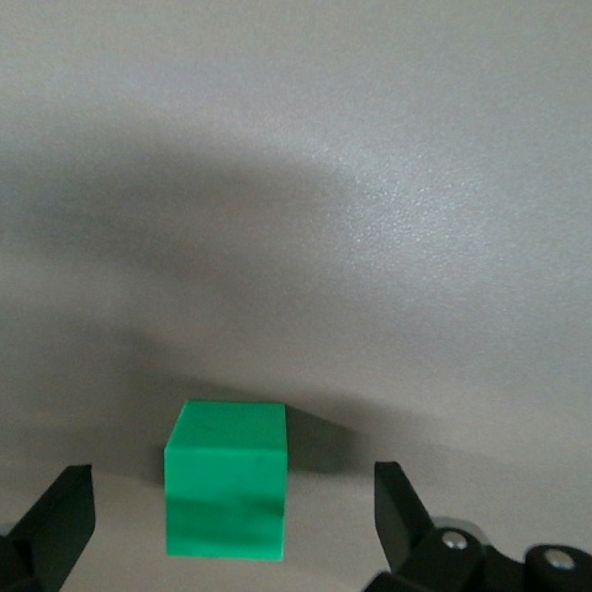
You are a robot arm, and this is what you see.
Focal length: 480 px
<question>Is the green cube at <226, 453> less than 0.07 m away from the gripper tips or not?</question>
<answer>yes</answer>
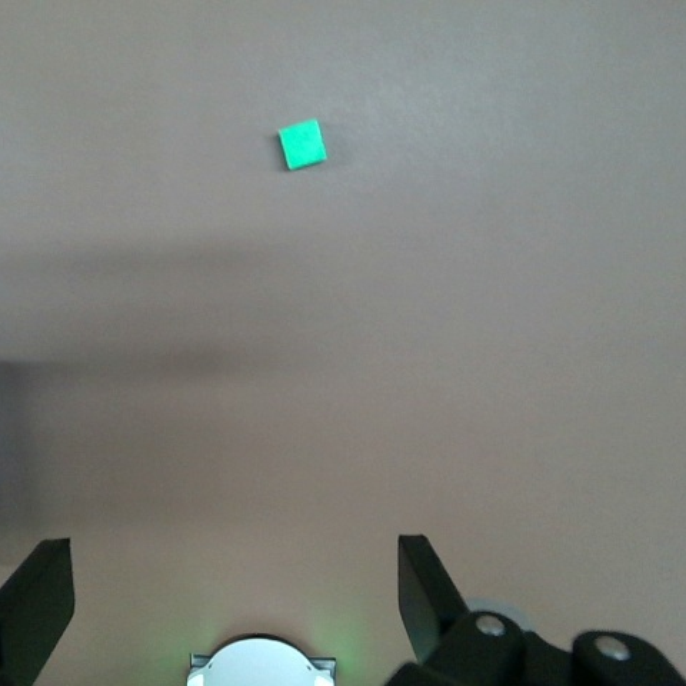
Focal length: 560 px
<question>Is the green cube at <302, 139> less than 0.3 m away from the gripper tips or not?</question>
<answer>no</answer>
